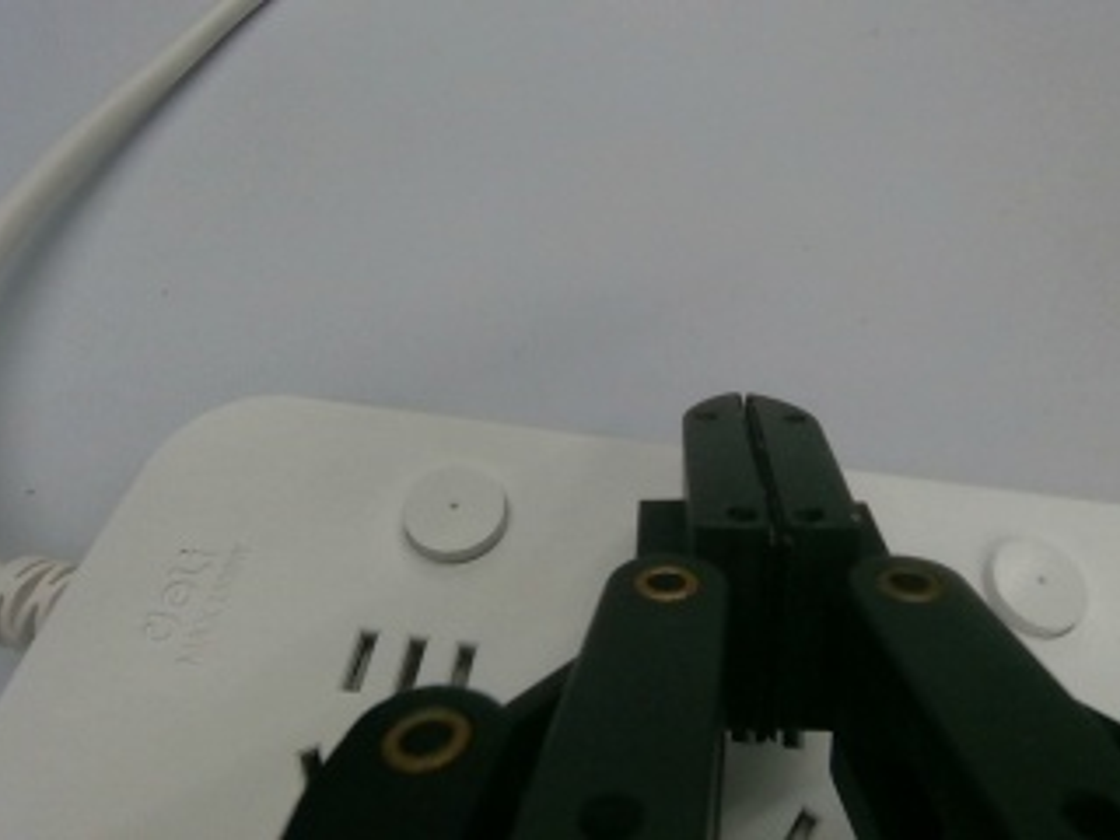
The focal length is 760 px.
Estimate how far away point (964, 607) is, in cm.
6.6
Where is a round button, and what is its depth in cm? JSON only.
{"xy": [456, 512], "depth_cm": 10.7}
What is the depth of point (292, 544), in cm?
10.4
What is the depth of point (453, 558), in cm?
10.4
